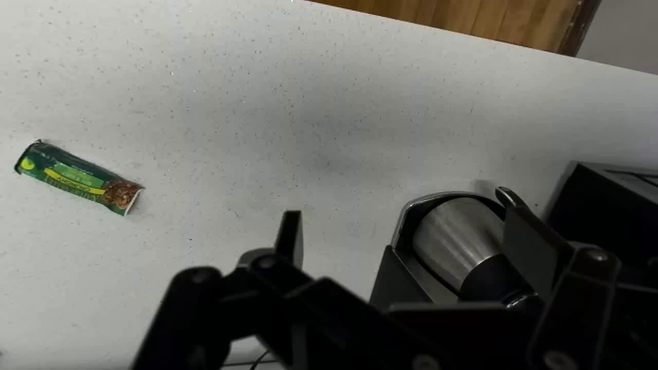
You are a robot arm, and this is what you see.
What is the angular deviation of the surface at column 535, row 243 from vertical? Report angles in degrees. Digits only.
15

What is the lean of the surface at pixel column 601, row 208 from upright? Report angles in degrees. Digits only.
4

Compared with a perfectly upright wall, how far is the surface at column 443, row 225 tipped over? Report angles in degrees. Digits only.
7

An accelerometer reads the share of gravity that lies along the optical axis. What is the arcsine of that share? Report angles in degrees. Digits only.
58

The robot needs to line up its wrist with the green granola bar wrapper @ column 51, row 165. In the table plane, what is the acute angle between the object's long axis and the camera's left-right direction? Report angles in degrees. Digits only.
41

